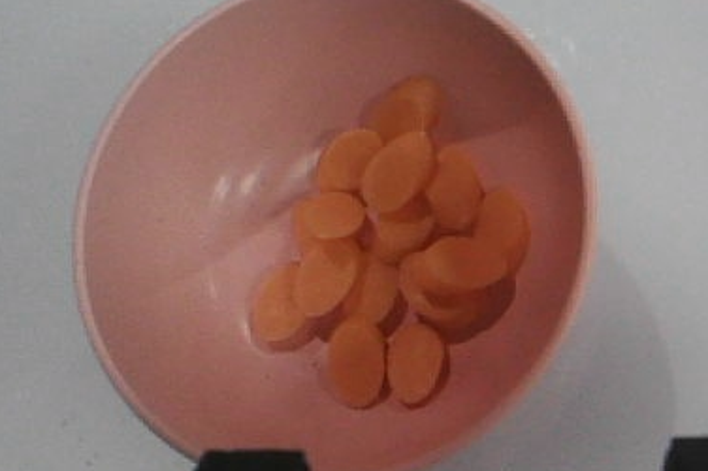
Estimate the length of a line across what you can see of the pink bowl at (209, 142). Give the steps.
Actual size ≈ 13.6 cm
Opposite edges: (90, 165), (582, 282)
Size in the image = √((582 - 90)² + (282 - 165)²) = 506 px
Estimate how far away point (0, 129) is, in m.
0.328
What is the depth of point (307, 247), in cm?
28.1
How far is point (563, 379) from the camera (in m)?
0.277
